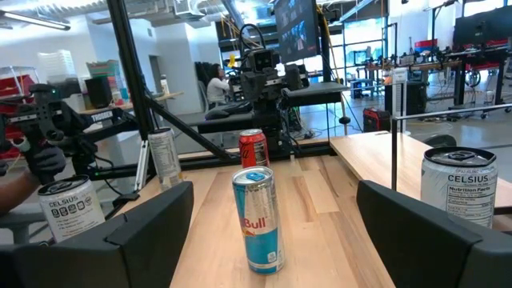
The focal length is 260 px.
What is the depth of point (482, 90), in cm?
410.7
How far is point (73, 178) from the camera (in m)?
0.331
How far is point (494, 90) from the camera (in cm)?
391.9
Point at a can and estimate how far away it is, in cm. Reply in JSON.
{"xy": [260, 220], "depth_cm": 31.7}
